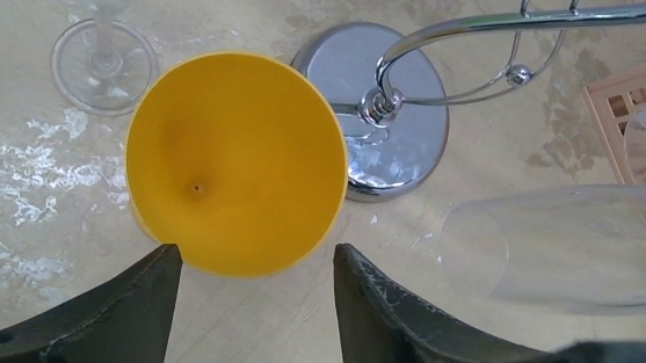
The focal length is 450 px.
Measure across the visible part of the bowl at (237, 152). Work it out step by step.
Actual span ≈ 8.6 cm
Edges: (237, 51), (237, 275)
Span in the image = 275 - 51 = 224 px
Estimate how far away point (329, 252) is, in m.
0.35
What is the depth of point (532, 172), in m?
0.43
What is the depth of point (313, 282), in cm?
34.2
